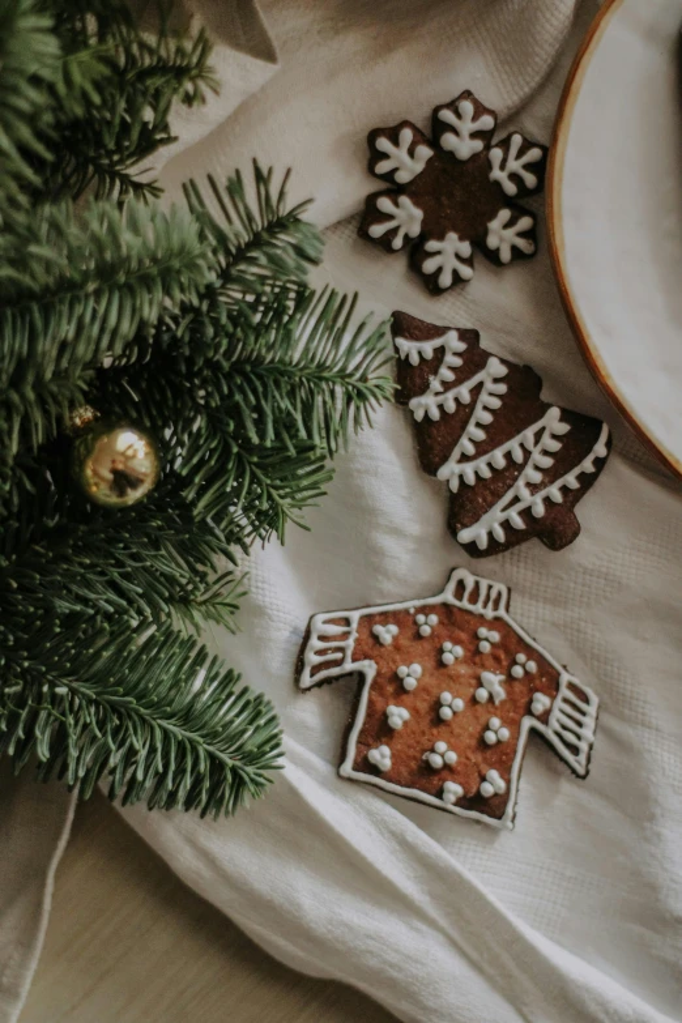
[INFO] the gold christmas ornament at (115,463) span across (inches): 1.0
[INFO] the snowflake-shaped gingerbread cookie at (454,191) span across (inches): 2.6
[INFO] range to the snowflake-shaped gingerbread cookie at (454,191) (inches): 21.6
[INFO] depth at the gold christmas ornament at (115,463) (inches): 15.5
